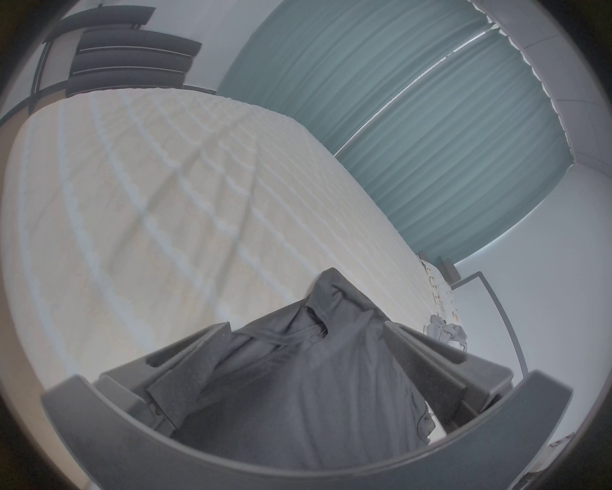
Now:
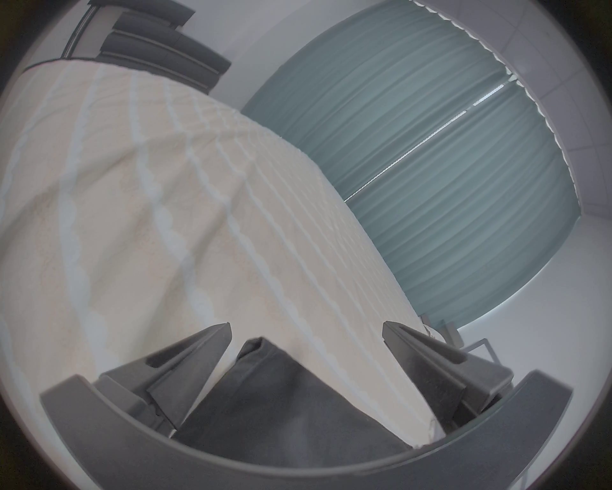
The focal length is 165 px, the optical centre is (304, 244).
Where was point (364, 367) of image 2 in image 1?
[350, 258]
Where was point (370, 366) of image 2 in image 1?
[355, 259]
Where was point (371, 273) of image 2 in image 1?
[358, 209]
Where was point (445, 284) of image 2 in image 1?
[439, 221]
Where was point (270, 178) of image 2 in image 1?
[271, 149]
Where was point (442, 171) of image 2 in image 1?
[425, 116]
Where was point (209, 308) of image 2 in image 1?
[262, 213]
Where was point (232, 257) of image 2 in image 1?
[265, 194]
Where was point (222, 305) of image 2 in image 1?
[267, 213]
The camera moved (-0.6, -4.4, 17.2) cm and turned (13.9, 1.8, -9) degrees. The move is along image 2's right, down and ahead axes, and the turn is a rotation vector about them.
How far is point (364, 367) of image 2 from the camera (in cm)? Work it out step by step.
Same point in image 1: (350, 258)
Lens distortion: too large to triangulate
Estimated depth ≈ 20.9 cm
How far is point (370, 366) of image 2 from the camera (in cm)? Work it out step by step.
Same point in image 1: (355, 259)
Lens distortion: too large to triangulate
Estimated depth ≈ 22.3 cm
